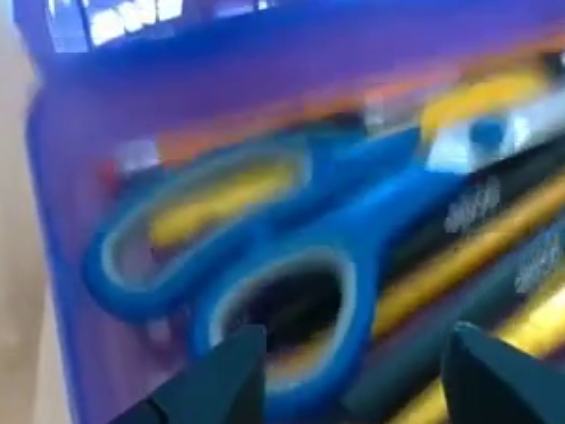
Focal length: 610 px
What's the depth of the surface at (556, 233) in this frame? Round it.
0.16 metres
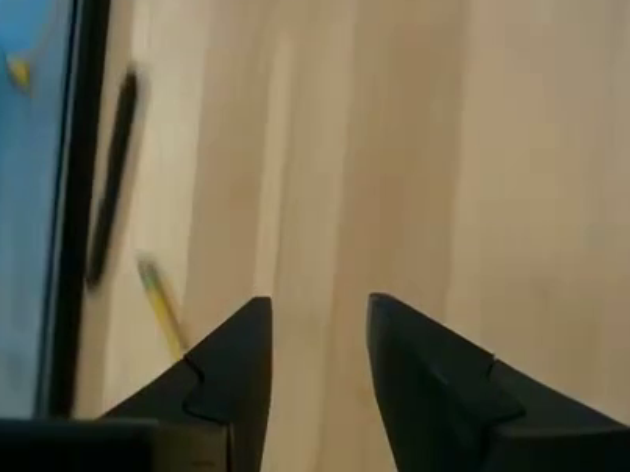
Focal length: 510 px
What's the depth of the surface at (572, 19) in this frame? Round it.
0.18 metres
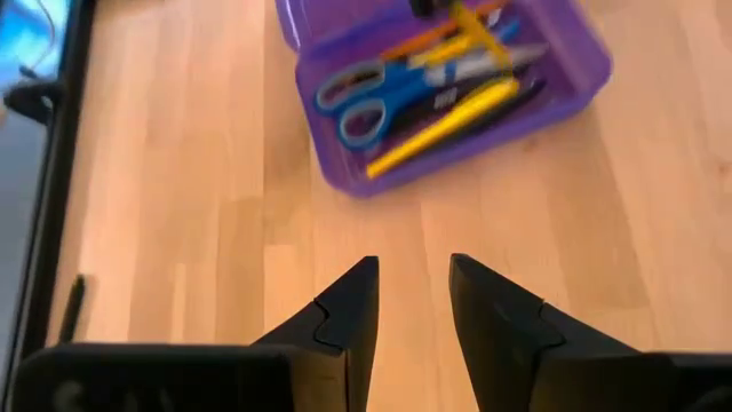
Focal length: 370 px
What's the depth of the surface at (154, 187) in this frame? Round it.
0.37 metres
